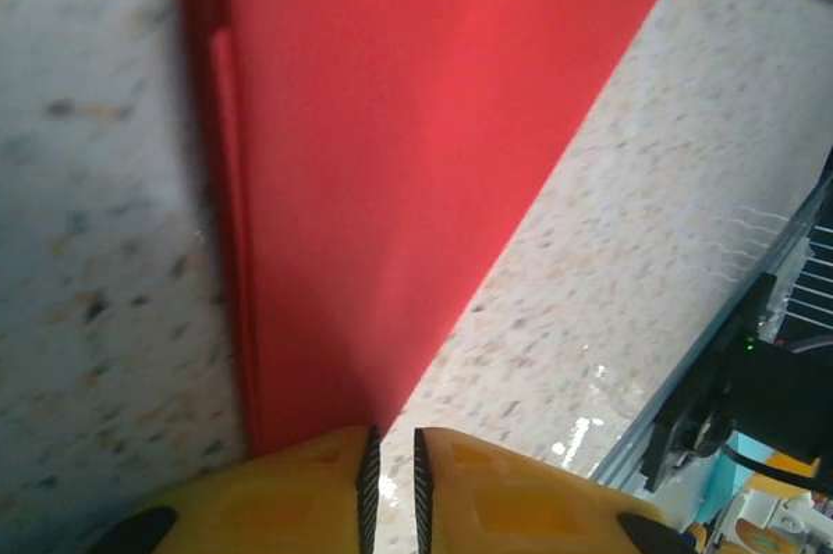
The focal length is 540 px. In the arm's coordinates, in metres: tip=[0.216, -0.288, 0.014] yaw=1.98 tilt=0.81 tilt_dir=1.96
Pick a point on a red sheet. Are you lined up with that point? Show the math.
Red sheet: pixel (401, 74)
Going straight down, the gripper lands at: (371, 436)
Error right in the image ~ 0.008 m
Error up in the image ~ 0.061 m
Image right, in the arm's axes = (cos(yaw), sin(yaw)) = (cos(1.98), sin(1.98)) = (-0.398, 0.917)
Image up, in the arm's axes = (-sin(yaw), cos(yaw)) = (-0.917, -0.398)
Move = error right * image right + error up * image up = 0.008 * (-0.398, 0.917) + 0.061 * (-0.917, -0.398) = (-0.059, -0.017) m
Target = tip + move = (0.216, -0.288) + (-0.059, -0.017) = (0.157, -0.305) m
Length of the move = sqrt((-0.059)**2 + (-0.017)**2) = 0.061 m
Lined up (within 0.02 m)? 0.061 >= 0.02, so no
